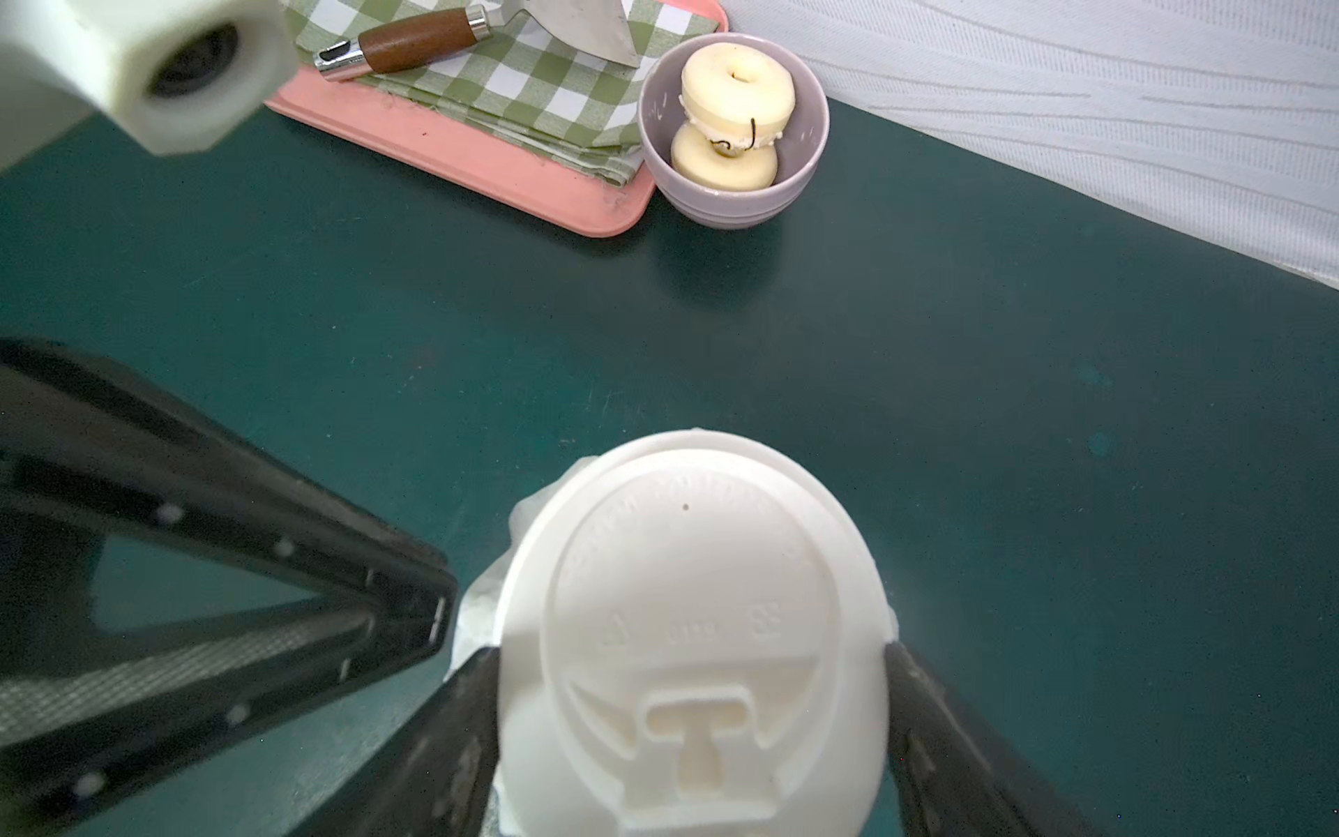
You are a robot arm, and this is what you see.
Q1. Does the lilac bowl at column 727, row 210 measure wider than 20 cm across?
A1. No

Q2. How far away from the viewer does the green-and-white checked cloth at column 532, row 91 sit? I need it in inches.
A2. About 14.3 in.

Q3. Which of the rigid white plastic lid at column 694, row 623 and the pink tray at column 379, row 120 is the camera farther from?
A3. The pink tray.

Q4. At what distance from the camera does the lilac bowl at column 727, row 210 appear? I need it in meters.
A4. Close to 0.292 m.

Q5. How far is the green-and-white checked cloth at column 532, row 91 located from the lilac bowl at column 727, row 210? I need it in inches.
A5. Around 7.8 in.

